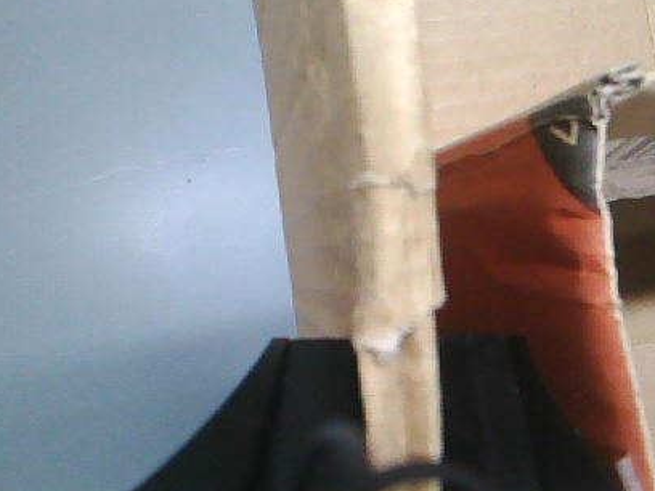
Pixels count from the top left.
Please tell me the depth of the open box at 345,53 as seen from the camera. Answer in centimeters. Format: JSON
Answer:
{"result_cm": 10.3}
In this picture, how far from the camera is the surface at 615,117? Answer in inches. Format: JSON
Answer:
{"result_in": 6.3}
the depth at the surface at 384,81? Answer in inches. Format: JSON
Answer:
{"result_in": 4.0}
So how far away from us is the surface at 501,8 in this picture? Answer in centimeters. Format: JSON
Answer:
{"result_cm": 29.2}
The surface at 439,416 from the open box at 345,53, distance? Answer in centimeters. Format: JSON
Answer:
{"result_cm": 4.7}
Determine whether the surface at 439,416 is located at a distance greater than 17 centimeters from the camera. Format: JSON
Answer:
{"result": false}
